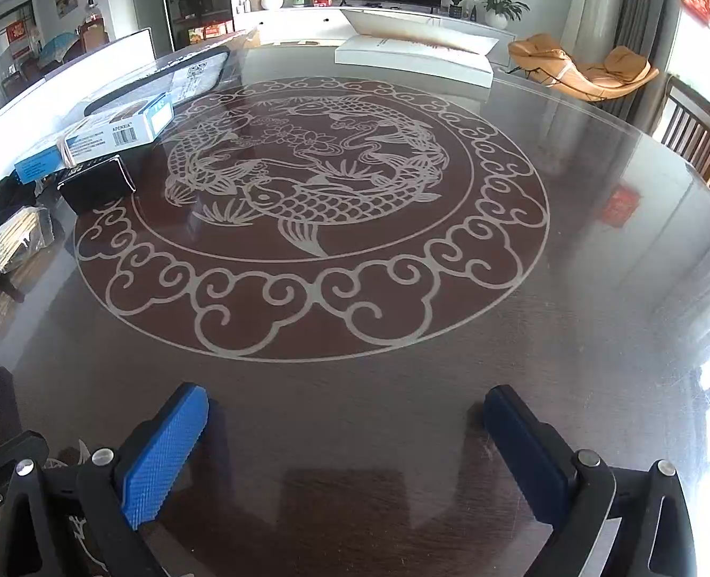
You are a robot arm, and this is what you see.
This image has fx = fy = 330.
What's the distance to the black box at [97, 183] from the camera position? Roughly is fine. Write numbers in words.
Seven inches.
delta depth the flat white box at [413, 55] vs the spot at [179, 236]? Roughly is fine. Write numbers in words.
Seven inches.
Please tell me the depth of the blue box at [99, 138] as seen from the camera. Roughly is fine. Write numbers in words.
Six inches.
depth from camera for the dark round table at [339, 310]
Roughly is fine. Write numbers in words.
Five inches.
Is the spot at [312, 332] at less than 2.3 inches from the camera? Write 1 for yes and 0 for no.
0
